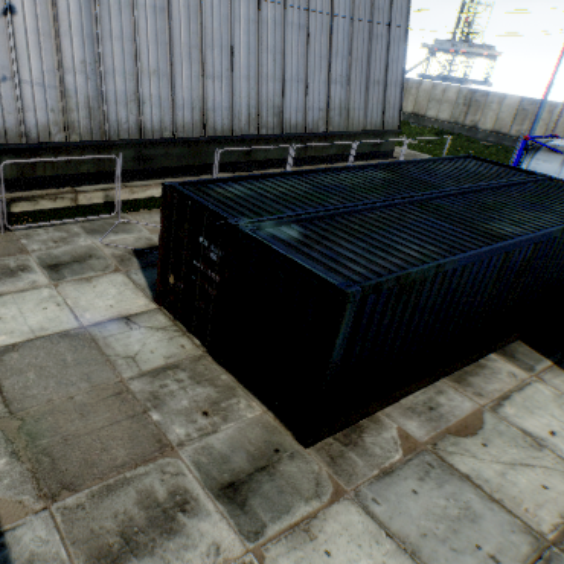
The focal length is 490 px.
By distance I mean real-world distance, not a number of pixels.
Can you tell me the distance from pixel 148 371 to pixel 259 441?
2.57m

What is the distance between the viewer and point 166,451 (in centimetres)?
766

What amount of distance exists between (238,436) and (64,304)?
17.5ft

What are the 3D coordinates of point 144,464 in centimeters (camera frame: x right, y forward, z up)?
(-216, 735, -281)

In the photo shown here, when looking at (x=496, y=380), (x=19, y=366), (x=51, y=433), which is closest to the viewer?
(x=51, y=433)

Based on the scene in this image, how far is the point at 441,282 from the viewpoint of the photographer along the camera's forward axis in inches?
355

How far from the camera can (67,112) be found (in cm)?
1557

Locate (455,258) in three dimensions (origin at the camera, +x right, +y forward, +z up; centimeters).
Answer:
(283, 889, 41)

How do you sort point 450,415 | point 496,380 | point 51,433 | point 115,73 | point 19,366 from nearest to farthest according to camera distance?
point 51,433 → point 19,366 → point 450,415 → point 496,380 → point 115,73

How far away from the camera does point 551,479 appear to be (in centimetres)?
903

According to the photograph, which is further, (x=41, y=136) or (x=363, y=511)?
(x=41, y=136)

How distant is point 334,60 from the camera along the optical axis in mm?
23640

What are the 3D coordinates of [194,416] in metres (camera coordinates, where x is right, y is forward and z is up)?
(-1.58, 8.46, -2.36)

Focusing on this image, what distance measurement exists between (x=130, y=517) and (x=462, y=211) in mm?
9605

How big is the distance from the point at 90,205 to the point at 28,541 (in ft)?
42.6

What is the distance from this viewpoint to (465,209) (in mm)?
12155

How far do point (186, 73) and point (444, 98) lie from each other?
104ft

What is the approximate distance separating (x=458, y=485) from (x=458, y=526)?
32.3 inches

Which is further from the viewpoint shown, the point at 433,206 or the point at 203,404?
the point at 433,206

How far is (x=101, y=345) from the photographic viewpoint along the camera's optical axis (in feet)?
31.6

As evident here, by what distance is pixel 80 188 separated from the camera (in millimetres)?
16278

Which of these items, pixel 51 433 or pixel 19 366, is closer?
pixel 51 433

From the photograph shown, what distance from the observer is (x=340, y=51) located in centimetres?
2377
